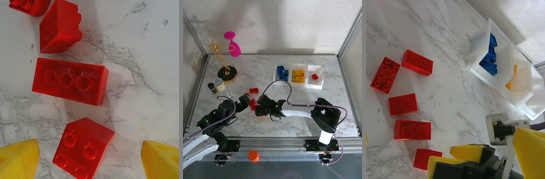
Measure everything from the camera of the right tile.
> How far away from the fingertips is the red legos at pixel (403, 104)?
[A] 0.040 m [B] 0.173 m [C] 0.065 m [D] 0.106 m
B
